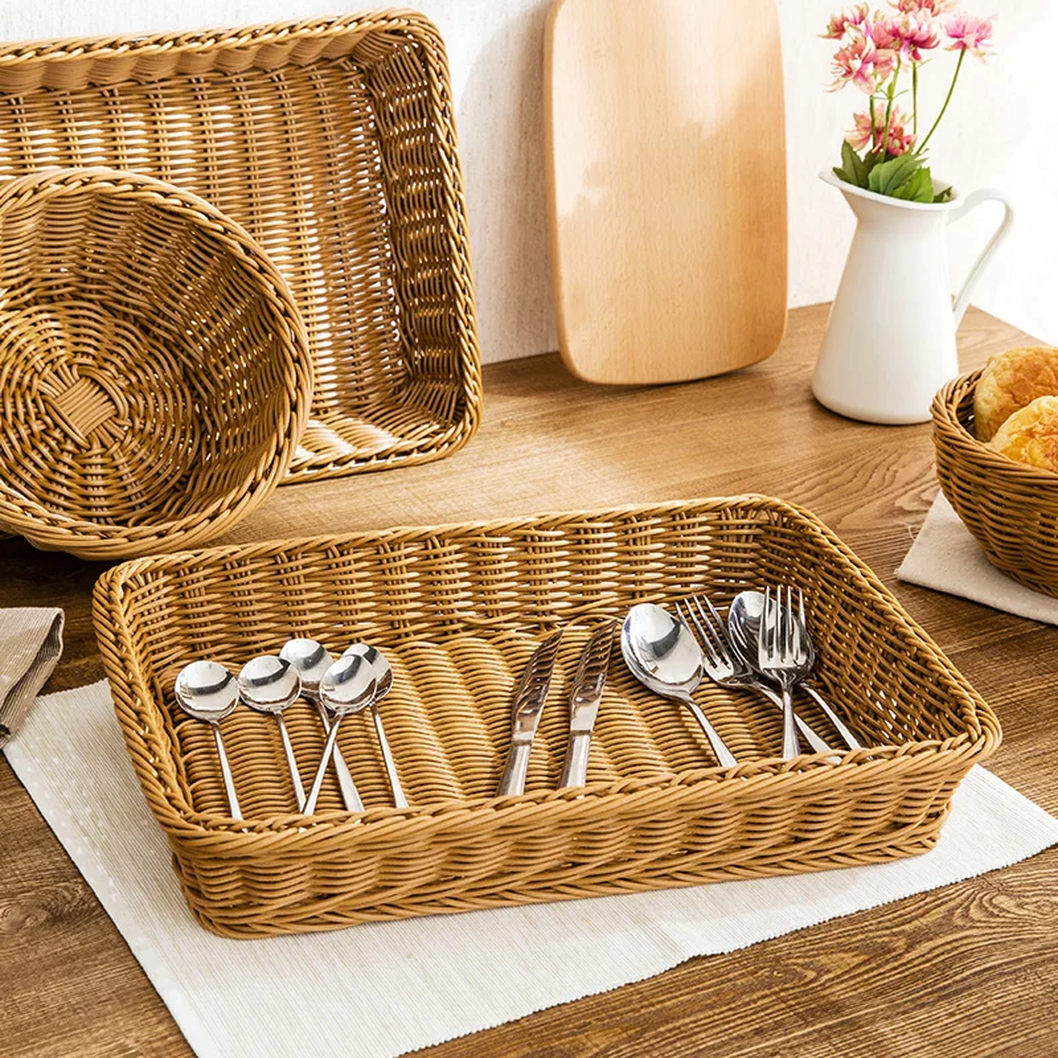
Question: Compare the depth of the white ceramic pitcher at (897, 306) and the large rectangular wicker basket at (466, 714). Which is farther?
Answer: The white ceramic pitcher.

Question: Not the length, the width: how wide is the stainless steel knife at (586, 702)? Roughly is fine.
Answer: Maybe 2 cm.

